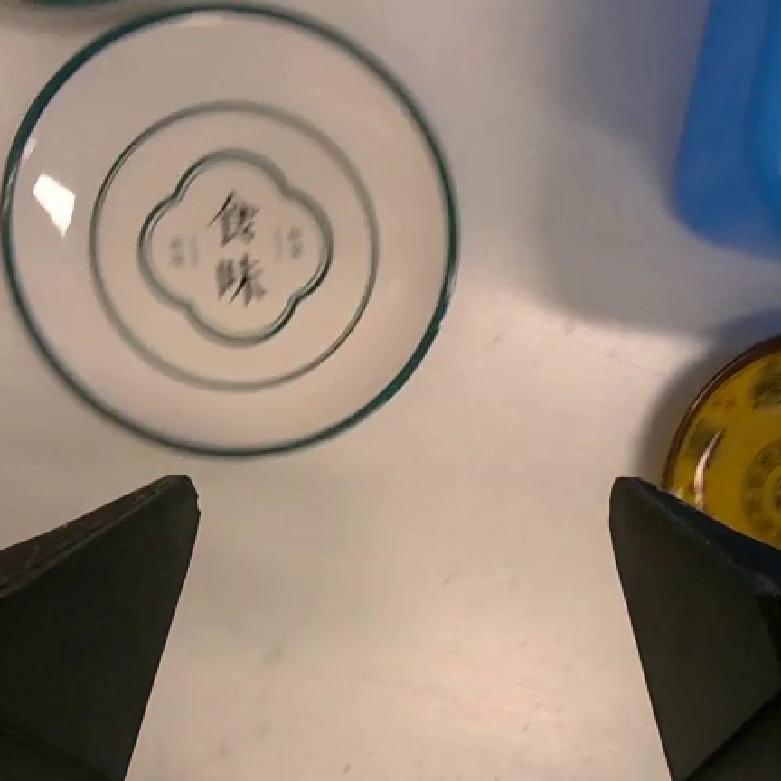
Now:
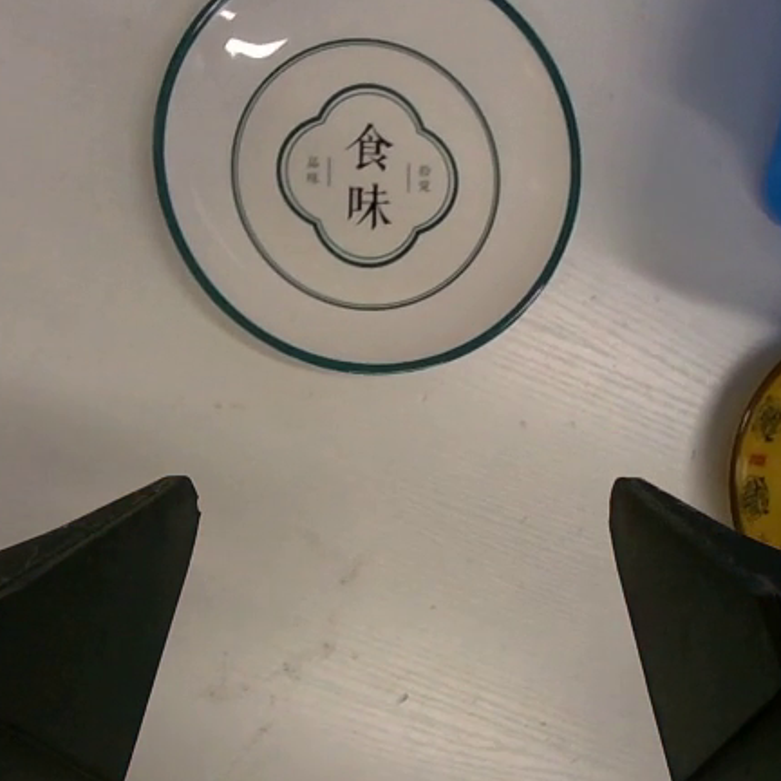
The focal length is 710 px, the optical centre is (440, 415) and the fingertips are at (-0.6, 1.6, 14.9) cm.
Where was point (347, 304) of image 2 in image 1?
[233, 387]
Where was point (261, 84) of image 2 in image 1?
[111, 169]
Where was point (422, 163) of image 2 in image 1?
[291, 227]
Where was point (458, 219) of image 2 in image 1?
[336, 280]
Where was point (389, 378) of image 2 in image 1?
[286, 457]
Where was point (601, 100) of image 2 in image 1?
[481, 127]
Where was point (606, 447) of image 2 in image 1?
[530, 494]
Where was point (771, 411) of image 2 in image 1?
[706, 434]
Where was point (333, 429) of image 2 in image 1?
[237, 515]
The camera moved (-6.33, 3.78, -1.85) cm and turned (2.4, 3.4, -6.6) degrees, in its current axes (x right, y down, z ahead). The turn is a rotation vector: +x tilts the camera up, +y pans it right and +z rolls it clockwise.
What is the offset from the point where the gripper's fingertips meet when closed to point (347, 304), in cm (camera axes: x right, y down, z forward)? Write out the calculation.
Match in image 1: (233, 387)
Lens distortion: small
Without the rotation = (233, 387) rotated by (-2.4, -3.4, 6.6) degrees = (190, 390)
Disparity in x = 190 - 347 = -157 px
Pixels from centre = 190 - 440 = -250 px
Depth = (focal length * move right - pixels from centre * move ahead) / disparity = (710 * (-6.33) - (-250) * (-1.85)) / (-157) = (-4494.3 - 462.5) / (-157) = -4956.8 / (-157) = 31.6 cm
Right of the camera = (x - centre x) * depth / focal length = (347 - 440) * 31.6 / 710 = -4.1 cm
Down from the camera = (y - centre y) * depth / focal length = (304 - 415) * 31.6 / 710 = -4.9 cm
Offset = (right, down, depth) - fingertips = (-4.1, -4.9, 31.6) - (-0.6, 1.6, 14.9) = (-3.5, -6.5, 16.7) cm
Would the fingertips close on that exact spot? no
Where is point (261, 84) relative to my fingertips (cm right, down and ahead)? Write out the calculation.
Match in image 1: (111, 169)
Lens distortion: small
Without the rotation = (111, 169) rotated by (-2.4, -3.4, 6.6) degrees = (93, 156)
Disparity in x = 93 - 261 = -168 px
Pixels from centre = 93 - 440 = -347 px
Depth = (focal length * move right - pixels from centre * move ahead) / disparity = (710 * (-6.33) - (-347) * (-1.85)) / (-168) = (-4494.3 - 641.95) / (-168) = -5136.25 / (-168) = 30.6 cm
Right of the camera ≈ -7.8 cm
Down from the camera ≈ -14.4 cm
Offset = (right, down, depth) - fingertips = (-7.8, -14.4, 30.6) - (-0.6, 1.6, 14.9) = (-7.2, -16.0, 15.7) cm
Would the fingertips close on that exact spot? no
